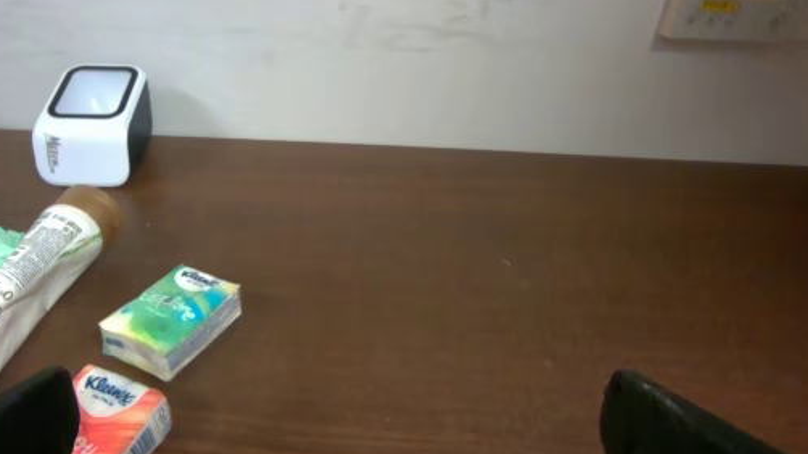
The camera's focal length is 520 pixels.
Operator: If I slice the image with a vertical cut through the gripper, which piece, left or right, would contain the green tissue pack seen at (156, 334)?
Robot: left
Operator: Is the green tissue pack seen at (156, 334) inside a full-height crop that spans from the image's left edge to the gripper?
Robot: yes
